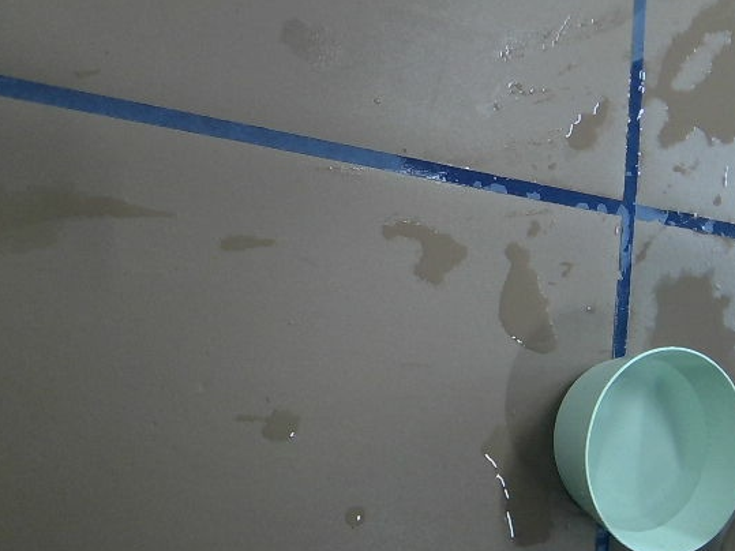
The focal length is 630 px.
Q1. How much extra depth does pixel (492,326) have over pixel (180,11)? Use cm. Reply in plain English.
A1. With pixel (180,11) set to zero depth, pixel (492,326) sits at 5.6 cm.

Q2. Would you say pixel (465,473) sits under 20 cm away from the camera? Yes or no?
A2. No.

Q3. Give me the range from the camera to pixel (321,516). Use cm. Reply in plain English.
A3. Judging by eye, pixel (321,516) is 33.7 cm from the camera.

Q4. Determine whether pixel (307,326) or pixel (667,337) is closer to the camera. Reply in plain English.
A4. Of pixel (307,326) and pixel (667,337), nearest the camera position is pixel (307,326).

Q5. distance from camera to pixel (277,138)? Use cm. Reply in plain English.
A5. Pixel (277,138) is at a depth of 33.9 cm.

